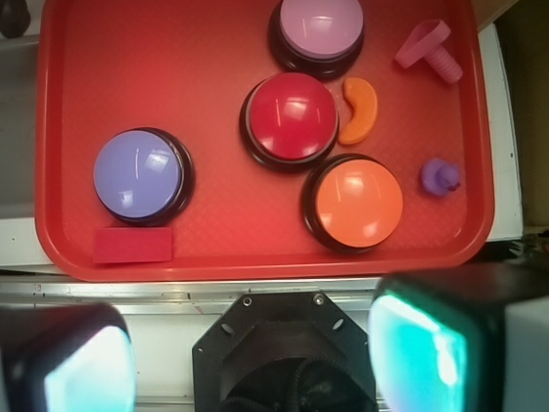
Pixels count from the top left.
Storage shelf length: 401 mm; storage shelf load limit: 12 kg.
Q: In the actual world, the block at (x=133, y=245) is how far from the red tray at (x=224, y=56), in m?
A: 0.19 m
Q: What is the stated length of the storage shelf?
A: 401 mm
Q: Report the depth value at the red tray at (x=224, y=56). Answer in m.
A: 0.30 m
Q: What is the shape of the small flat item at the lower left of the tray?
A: It is rectangular.
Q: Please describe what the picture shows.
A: The picture shows a red tray holding four round, domed buttons in different colours and several small plastic items, viewed from above with parts of a gripper at the lower edge.
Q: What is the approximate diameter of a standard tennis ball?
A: About 6.7 centimetres
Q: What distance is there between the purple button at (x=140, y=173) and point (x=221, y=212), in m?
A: 0.08 m
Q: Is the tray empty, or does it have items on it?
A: It has items on it.
